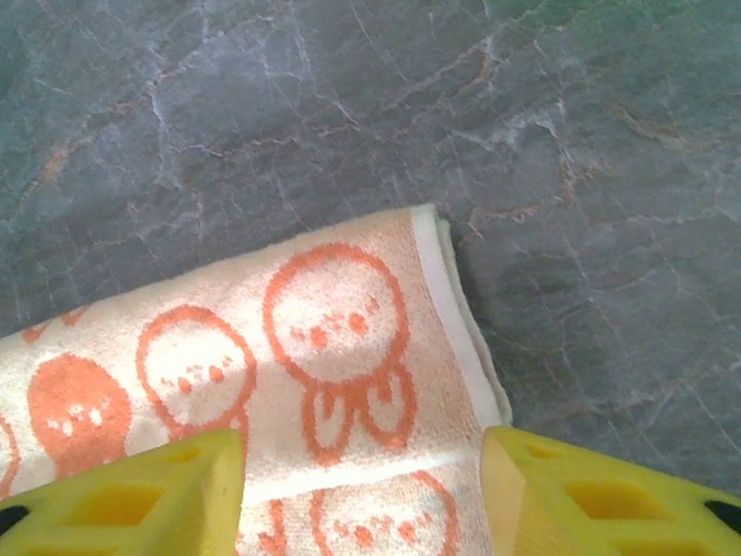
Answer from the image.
[INFO] fingertips to the towel located at (331, 343) along approach axis: 6.3 cm
[INFO] lateral gap to the towel located at (331, 343): left by 1.0 cm
